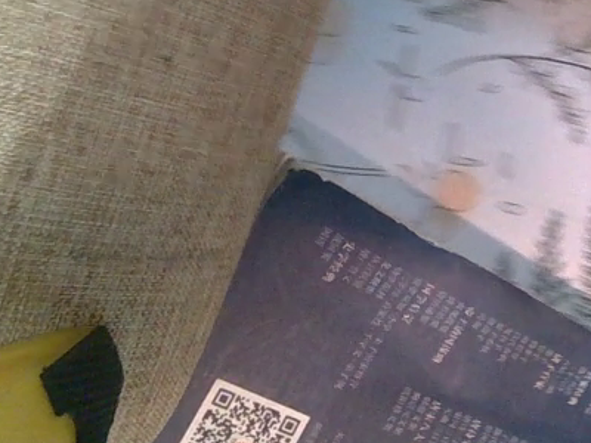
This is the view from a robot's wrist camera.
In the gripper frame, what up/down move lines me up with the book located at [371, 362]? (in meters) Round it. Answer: 0.04 down
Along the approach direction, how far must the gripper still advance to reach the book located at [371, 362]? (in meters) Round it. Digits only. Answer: 0.03
